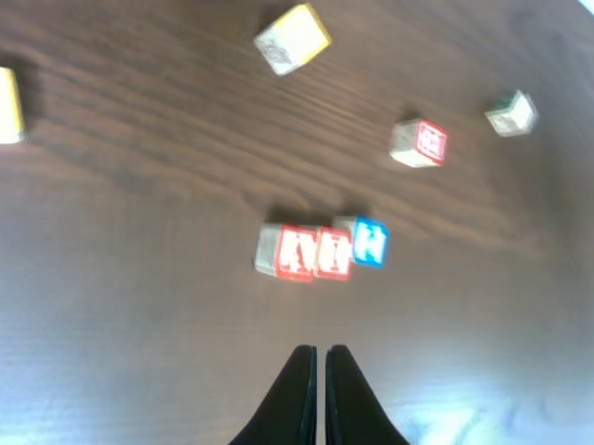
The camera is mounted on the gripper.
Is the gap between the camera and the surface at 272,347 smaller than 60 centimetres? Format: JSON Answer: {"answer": true}
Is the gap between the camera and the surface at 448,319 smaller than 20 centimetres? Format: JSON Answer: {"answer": false}
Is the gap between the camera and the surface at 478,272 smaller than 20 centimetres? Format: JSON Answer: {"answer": false}
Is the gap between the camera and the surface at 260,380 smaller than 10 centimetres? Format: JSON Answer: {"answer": false}
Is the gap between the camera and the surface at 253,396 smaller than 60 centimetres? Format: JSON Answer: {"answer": true}
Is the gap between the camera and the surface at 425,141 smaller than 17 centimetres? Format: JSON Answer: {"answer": false}
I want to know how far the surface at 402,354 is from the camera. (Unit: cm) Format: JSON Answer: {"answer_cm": 37}
